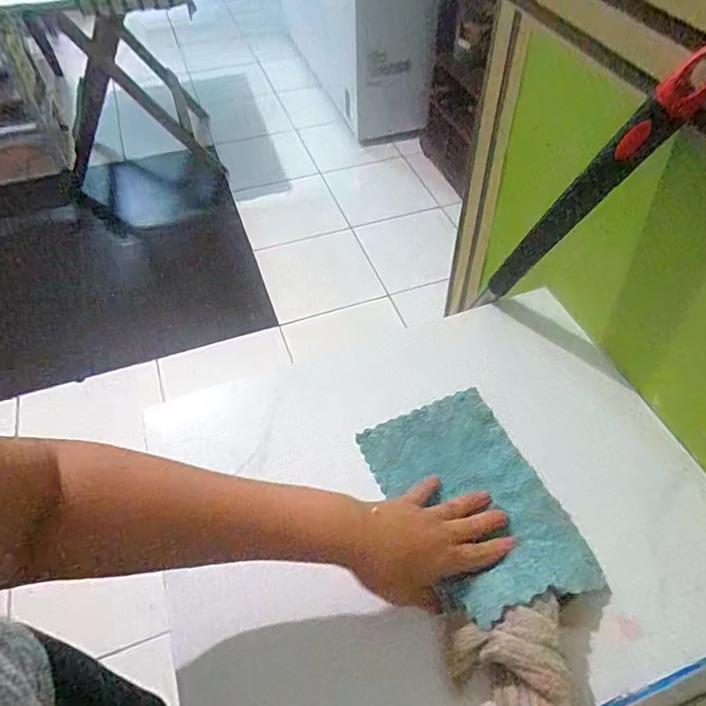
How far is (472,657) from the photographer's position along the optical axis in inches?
15.21

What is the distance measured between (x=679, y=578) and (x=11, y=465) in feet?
1.671

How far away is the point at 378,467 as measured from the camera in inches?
20.24

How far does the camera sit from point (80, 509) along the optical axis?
0.989 feet

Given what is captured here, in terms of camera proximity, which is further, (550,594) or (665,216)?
(665,216)

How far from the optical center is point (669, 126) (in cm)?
40.4

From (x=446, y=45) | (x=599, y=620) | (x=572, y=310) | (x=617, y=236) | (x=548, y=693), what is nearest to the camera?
(x=548, y=693)

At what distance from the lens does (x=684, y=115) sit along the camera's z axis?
1.292 ft

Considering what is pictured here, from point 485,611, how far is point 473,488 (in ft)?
0.409

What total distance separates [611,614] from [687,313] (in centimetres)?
29.7

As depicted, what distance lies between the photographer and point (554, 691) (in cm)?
36.0

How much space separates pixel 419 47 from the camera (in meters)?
2.127

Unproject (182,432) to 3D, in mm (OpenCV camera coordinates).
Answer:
(-193, 92, 594)

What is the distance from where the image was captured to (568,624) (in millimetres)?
420

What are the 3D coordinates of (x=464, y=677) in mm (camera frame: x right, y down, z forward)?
(87, 251, 392)

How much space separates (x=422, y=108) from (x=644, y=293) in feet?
6.783

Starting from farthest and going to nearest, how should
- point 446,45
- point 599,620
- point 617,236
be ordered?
1. point 446,45
2. point 617,236
3. point 599,620

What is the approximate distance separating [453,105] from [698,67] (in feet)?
6.464

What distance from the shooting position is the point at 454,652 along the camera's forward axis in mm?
391

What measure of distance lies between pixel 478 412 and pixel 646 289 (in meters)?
0.217

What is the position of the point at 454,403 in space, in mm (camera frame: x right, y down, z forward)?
(113, 56, 554)

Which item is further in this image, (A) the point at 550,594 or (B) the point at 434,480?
(B) the point at 434,480

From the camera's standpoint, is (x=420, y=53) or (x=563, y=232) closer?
(x=563, y=232)
